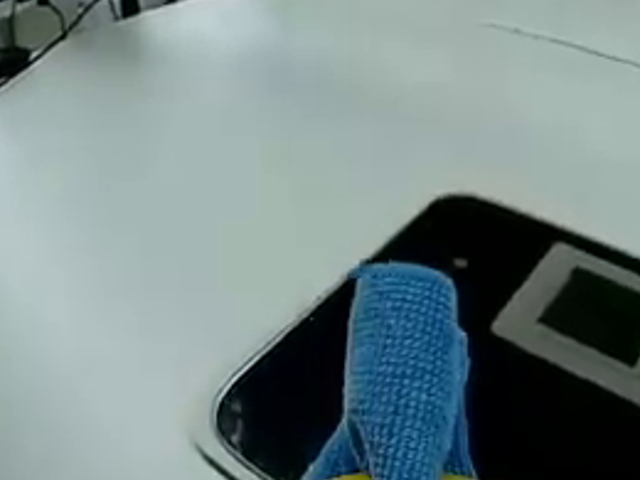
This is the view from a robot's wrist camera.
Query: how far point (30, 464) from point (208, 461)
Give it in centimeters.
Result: Around 6.3 cm
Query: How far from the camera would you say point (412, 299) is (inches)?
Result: Around 4.7 in
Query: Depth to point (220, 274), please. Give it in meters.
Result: Around 0.210 m
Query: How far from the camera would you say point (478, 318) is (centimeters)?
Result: Around 17.3 cm
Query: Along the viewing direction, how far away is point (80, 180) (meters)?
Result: Around 0.287 m
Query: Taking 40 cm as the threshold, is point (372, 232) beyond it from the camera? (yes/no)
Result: No
